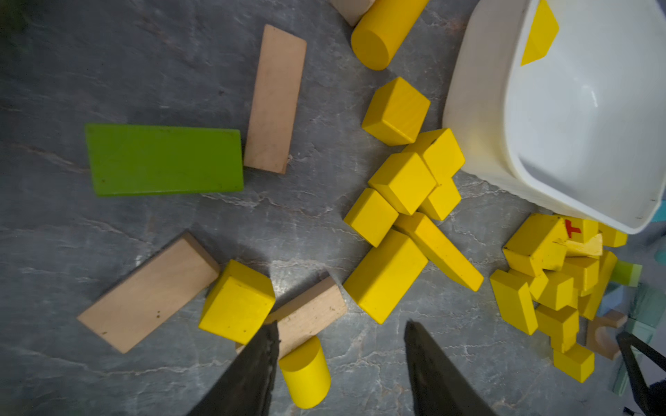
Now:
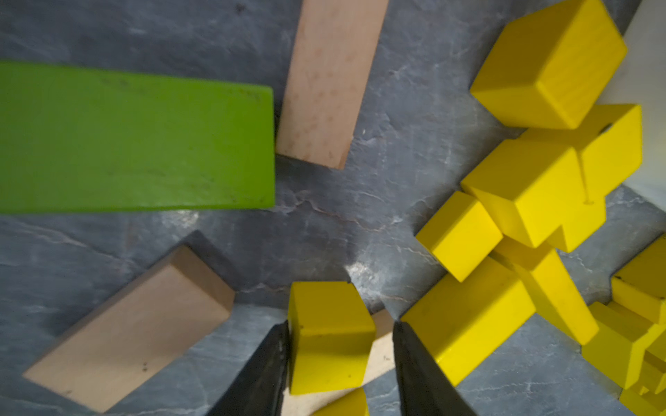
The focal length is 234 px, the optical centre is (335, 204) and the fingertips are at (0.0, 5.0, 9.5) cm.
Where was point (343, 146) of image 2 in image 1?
[283, 159]
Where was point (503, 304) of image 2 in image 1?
[401, 255]
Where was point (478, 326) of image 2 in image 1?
[387, 272]
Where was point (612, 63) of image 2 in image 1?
[423, 108]
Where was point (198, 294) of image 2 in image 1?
[198, 259]
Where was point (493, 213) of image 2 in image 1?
[387, 198]
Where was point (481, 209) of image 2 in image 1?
[378, 195]
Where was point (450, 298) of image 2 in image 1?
[370, 261]
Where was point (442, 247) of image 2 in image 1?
[357, 222]
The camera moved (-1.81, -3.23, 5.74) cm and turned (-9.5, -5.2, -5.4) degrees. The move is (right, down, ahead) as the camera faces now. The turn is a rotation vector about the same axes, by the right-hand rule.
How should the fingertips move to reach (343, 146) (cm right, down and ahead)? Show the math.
Same point in image 1: (283, 159)
Lens distortion: small
With the camera's turn undone = (283, 159) rotated by (9.5, 5.2, 5.4) degrees = (309, 114)
Parallax in x = 309 - 343 = -34 px
Pixels from centre = 309 - 335 = -26 px
Depth = (focal length * move right - pixels from centre * move ahead) / parallax = (234 * (-1.81) - (-26) * 5.74) / (-34) = (-423.54 - (-149.24)) / (-34) = -274.3 / (-34) = 8.1 cm
Right of the camera = (x - centre x) * depth / focal length = (343 - 335) * 8.1 / 234 = 0.3 cm
Down from the camera = (y - centre y) * depth / focal length = (146 - 204) * 8.1 / 234 = -2.0 cm
Offset = (right, down, depth) - fingertips = (0.3, -2.0, 8.1) - (0.0, 5.0, 9.5) = (0.3, -7.0, -1.4) cm
Between the fingers? no
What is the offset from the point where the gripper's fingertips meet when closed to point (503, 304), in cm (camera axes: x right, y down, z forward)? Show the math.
Same point in image 1: (401, 255)
Lens distortion: small
With the camera's turn undone = (401, 255) rotated by (9.5, 5.2, 5.4) degrees = (419, 223)
Parallax in x = 419 - 503 = -84 px
Pixels from centre = 419 - 335 = 84 px
Depth = (focal length * move right - pixels from centre * move ahead) / parallax = (234 * (-1.81) - 84 * 5.74) / (-84) = (-423.54 - 482.16) / (-84) = -905.7 / (-84) = 10.8 cm
Right of the camera: about 7.7 cm
Down from the camera: about 4.3 cm
Offset = (right, down, depth) - fingertips = (7.7, 4.3, 10.8) - (0.0, 5.0, 9.5) = (7.7, -0.7, 1.3) cm
Between the fingers? no
